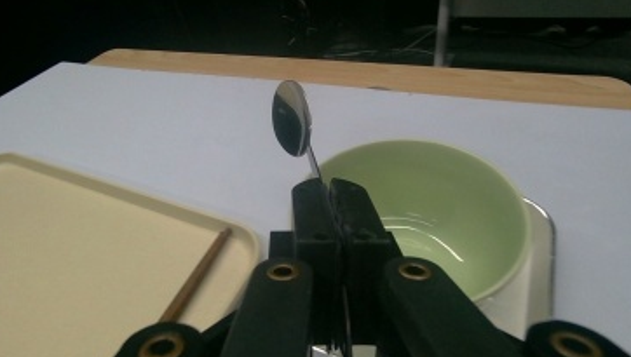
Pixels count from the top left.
distance camera to pixel (605, 310)	22 centimetres.
camera proximity pixel (595, 51) vs the green bowl at (438, 213)	The green bowl at (438, 213).
camera range to pixel (373, 251)	8 centimetres.
pixel (499, 216) depth from viewpoint	21 centimetres.
nearer to lens (pixel (387, 183) / pixel (441, 58))	Pixel (387, 183).
pixel (412, 72) observed depth	48 centimetres.
distance pixel (387, 183) to the green bowl at (438, 213)	4 centimetres.
